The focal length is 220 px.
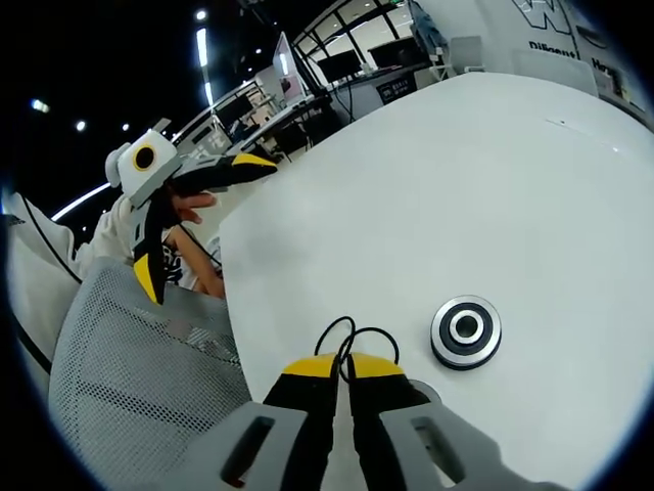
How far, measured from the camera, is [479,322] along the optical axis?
9.2cm

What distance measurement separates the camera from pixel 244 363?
0.557 feet

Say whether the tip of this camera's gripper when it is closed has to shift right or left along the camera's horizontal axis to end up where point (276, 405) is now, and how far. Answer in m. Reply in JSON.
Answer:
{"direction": "left", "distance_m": 0.024}

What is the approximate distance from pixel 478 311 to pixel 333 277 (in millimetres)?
124

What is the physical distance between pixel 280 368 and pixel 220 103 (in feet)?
20.237

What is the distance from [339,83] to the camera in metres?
2.026

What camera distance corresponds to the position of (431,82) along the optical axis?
155.1cm

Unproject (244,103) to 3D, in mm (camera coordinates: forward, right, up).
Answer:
(2757, -1551, 2462)

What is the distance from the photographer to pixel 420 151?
26.8cm

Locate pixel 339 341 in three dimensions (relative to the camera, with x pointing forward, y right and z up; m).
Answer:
(0.148, 0.002, -0.066)

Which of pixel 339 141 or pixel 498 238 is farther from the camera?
pixel 339 141

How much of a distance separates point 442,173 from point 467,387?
0.705ft

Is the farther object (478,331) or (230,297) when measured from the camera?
(230,297)

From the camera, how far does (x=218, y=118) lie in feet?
8.755

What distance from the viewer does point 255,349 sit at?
0.576 feet

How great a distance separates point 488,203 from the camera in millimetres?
161

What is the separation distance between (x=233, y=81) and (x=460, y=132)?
230.84 inches

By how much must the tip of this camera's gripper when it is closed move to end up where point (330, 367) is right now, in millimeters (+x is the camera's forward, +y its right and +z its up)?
(-40, -7, 11)

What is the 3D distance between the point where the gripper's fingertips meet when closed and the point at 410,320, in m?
0.048

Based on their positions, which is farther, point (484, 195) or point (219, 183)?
point (219, 183)

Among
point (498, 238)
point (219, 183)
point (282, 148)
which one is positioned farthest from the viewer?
point (282, 148)

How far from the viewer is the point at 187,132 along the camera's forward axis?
3.929m

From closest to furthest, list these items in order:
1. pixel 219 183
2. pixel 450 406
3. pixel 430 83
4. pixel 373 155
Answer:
pixel 450 406
pixel 219 183
pixel 373 155
pixel 430 83

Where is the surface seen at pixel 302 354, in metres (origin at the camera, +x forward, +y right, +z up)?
(0.153, -0.027, -0.080)

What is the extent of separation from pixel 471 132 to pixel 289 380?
369 millimetres

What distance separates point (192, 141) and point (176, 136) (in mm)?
660

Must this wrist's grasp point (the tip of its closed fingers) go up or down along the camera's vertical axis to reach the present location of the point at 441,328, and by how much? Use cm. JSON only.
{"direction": "up", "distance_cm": 1.9}
